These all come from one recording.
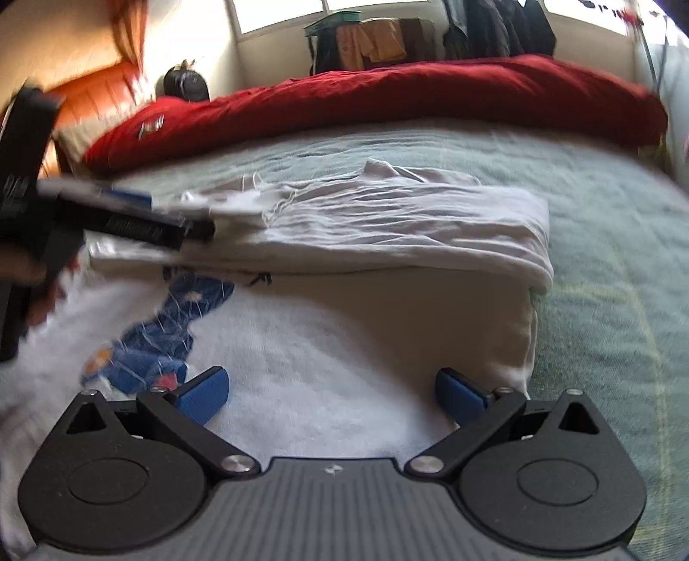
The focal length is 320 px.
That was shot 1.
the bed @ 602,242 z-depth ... 19.8 centimetres
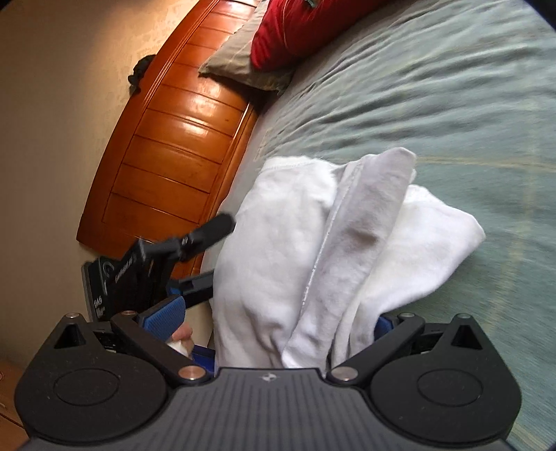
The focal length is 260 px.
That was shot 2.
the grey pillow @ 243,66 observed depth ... 84.7 centimetres
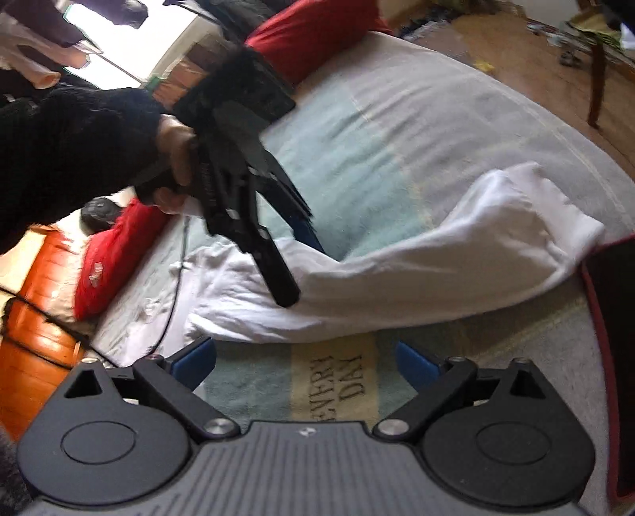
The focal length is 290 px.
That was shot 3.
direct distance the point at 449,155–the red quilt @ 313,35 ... 53.9 centimetres
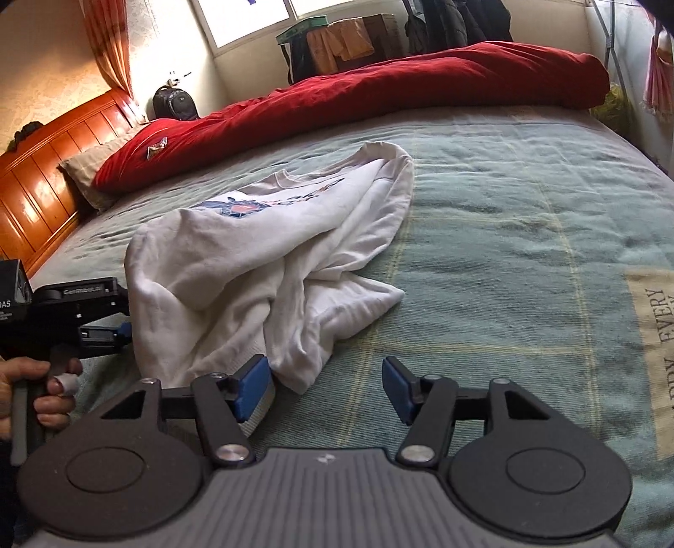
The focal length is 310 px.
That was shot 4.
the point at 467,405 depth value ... 8.6 centimetres
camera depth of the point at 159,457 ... 5.1 centimetres
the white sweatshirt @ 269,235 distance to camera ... 21.8 centimetres
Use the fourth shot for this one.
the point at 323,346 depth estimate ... 21.3 centimetres
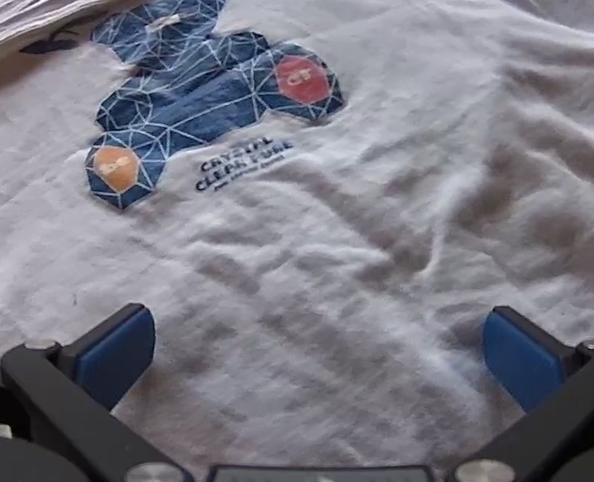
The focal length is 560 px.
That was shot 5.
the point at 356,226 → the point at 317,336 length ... 3.9 centimetres
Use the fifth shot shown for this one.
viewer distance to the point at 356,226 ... 17.9 centimetres
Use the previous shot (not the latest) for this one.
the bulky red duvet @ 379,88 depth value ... 64.1 centimetres
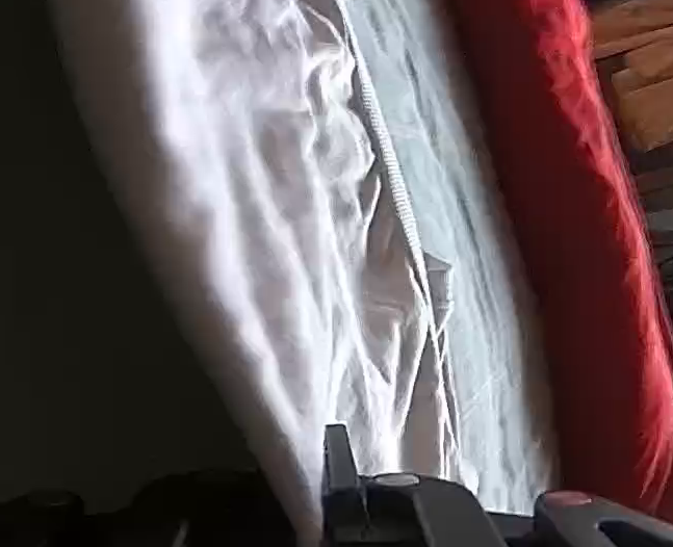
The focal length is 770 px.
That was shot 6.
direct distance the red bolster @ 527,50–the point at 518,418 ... 34.3 centimetres
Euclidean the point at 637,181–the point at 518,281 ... 149.3 centimetres
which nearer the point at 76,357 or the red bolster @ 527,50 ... the point at 76,357
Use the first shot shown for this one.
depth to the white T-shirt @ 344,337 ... 16.6 centimetres
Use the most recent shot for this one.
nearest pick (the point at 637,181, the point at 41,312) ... the point at 41,312
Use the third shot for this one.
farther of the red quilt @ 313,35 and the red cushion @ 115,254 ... the red cushion
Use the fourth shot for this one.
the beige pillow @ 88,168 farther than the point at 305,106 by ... 38.2 centimetres
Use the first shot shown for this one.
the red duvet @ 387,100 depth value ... 56.0 centimetres
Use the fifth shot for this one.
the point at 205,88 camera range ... 22.2 centimetres
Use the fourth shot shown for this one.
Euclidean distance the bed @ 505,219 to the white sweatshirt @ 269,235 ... 23.6 centimetres
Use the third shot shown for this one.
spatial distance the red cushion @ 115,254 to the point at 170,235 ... 45.2 centimetres
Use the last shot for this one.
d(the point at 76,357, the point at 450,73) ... 48.3 centimetres
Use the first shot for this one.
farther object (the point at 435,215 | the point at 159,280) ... the point at 159,280
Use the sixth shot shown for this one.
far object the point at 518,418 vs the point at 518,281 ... the point at 518,281
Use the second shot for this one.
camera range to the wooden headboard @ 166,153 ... 91.7 centimetres
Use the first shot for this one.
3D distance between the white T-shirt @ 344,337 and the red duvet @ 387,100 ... 58.5 centimetres
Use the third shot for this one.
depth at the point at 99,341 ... 104.4 centimetres
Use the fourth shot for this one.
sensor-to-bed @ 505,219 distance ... 28.2 centimetres
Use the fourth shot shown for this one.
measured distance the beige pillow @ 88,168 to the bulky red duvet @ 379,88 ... 132.2 centimetres
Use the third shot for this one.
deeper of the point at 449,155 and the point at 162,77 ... the point at 162,77
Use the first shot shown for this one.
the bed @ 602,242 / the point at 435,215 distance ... 15.8 centimetres
